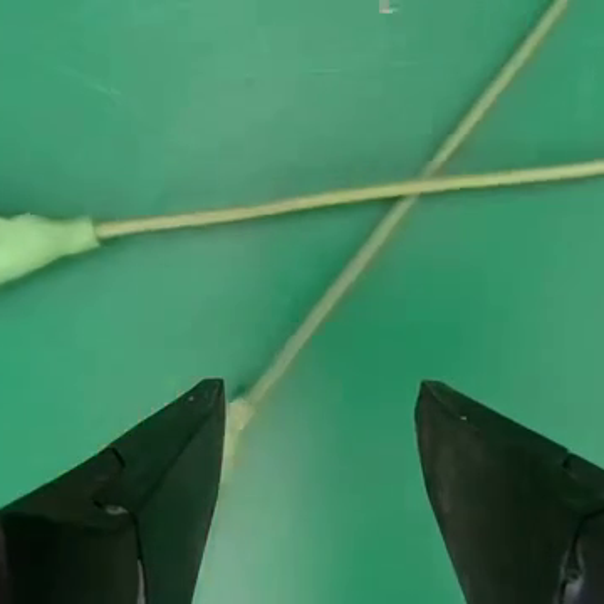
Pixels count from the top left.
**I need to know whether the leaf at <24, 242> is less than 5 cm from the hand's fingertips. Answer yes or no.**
no

